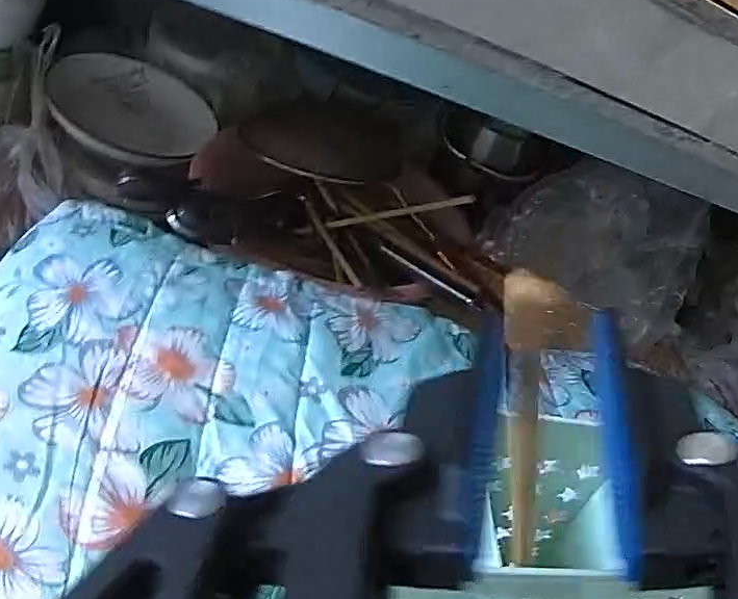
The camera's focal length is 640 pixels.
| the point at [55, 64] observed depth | 595mm |
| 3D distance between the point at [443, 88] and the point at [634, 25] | 118mm |
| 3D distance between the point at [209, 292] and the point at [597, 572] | 302mm |
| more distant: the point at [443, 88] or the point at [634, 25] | the point at [443, 88] |
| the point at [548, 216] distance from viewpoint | 586mm |
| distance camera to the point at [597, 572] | 178mm |
